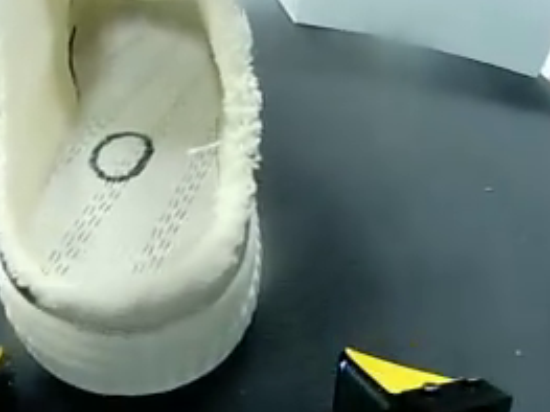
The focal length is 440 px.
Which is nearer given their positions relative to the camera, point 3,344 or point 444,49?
point 3,344

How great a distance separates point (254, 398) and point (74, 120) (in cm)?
13.0

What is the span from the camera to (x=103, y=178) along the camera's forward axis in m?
0.146

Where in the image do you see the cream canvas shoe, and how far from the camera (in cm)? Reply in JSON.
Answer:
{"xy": [122, 191], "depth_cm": 14.4}

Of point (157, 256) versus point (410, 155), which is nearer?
point (157, 256)

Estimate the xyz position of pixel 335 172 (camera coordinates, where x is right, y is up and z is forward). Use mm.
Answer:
(28, 15, 198)

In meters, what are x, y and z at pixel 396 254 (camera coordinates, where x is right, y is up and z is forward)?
(0.048, -0.018, 0.169)

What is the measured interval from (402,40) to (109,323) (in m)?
0.356

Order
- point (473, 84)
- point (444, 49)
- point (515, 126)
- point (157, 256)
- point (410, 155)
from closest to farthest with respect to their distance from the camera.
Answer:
point (157, 256)
point (410, 155)
point (515, 126)
point (473, 84)
point (444, 49)

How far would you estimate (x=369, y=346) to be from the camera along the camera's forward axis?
0.136 meters

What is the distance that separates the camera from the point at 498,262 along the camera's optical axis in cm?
18.0

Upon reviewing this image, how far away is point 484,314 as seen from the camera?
0.156 m

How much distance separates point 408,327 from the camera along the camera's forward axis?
14.5cm

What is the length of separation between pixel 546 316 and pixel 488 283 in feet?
0.115

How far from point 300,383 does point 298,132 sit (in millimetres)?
127

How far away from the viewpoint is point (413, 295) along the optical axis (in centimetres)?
15.5

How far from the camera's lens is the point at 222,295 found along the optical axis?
0.096 meters

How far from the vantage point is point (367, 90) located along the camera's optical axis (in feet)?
0.878
